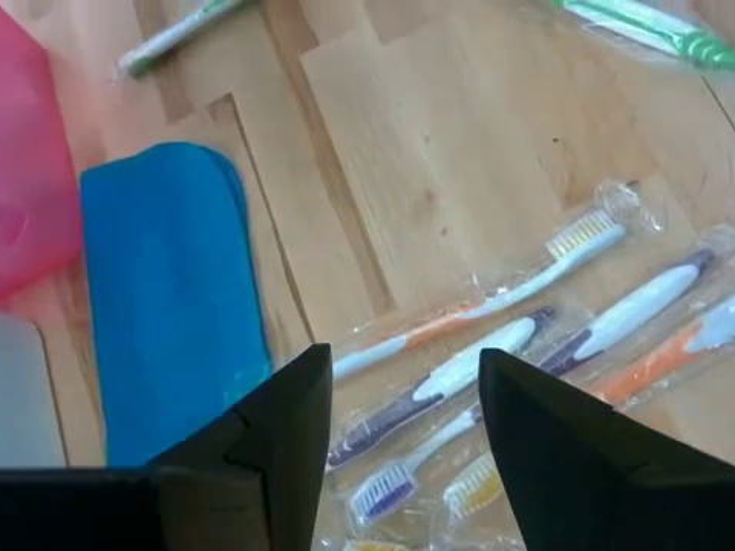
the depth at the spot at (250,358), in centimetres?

24.6

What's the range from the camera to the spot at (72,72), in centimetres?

31.7

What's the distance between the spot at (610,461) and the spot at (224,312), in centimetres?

21.9

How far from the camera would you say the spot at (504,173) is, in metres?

0.235

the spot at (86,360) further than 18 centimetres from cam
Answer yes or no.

Yes

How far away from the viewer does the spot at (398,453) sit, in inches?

8.6

